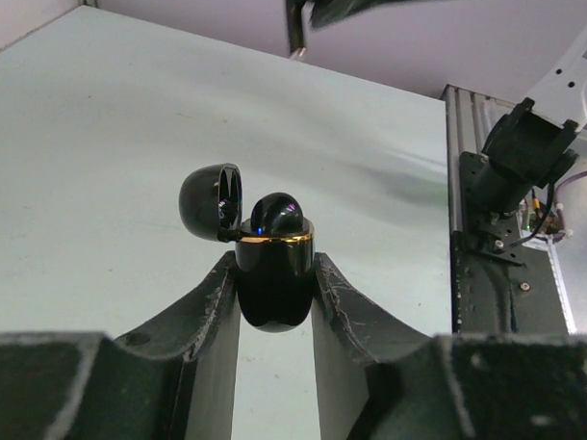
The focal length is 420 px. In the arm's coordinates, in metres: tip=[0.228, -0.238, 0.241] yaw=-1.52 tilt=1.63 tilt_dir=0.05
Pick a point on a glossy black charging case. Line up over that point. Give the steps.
Glossy black charging case: at (275, 291)
Where the gripper would land: (279, 262)
Offset right in the image ≈ -0.003 m
Offset up in the image ≈ -0.029 m
Image right, in the arm's axes = (cos(yaw), sin(yaw)) = (cos(-1.52), sin(-1.52)) = (0.051, -0.999)
Image up, in the arm's axes = (-sin(yaw), cos(yaw)) = (0.999, 0.051)
Move = offset right × image right + offset up × image up = -0.003 × (0.051, -0.999) + (-0.029) × (0.999, 0.051) = (-0.029, 0.002) m
Goal = tip + move = (0.228, -0.238) + (-0.029, 0.002) = (0.199, -0.236) m
Length of the move = √((-0.029)² + 0.002²) = 0.029 m
Lined up before moving (within 0.02 m)? 0.029 ≥ 0.02, so no
